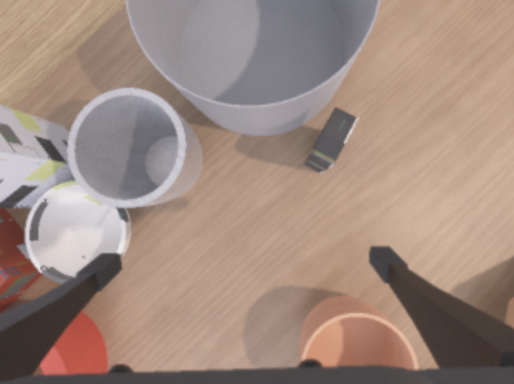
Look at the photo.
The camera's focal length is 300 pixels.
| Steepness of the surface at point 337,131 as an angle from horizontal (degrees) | 0° |
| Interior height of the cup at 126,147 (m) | 0.08 meters |
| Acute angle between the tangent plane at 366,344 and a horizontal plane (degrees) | 0° |
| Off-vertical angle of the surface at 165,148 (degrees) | 90° |
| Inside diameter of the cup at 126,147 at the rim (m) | 0.07 meters |
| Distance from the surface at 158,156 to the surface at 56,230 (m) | 0.11 meters |
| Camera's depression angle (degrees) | 85° |
